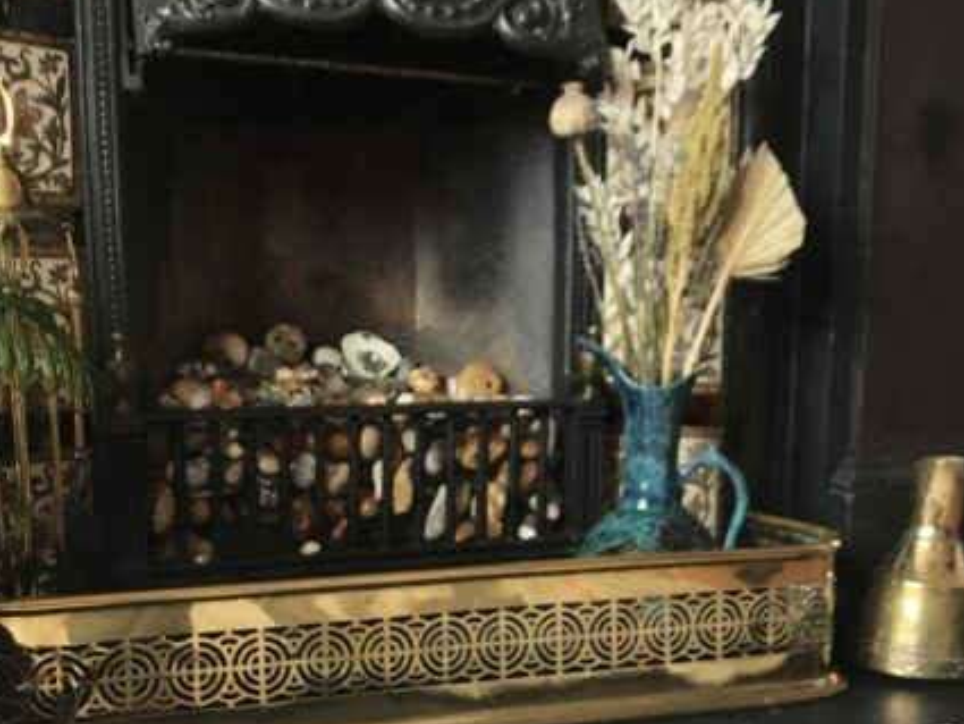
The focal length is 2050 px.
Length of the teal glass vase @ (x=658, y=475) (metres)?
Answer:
0.186
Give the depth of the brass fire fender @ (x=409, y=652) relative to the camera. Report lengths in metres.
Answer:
1.678
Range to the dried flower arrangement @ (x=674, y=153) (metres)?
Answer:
1.818
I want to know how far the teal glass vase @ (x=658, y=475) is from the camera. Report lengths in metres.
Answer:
1.809
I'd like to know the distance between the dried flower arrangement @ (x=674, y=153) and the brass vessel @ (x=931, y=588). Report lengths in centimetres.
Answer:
45.3
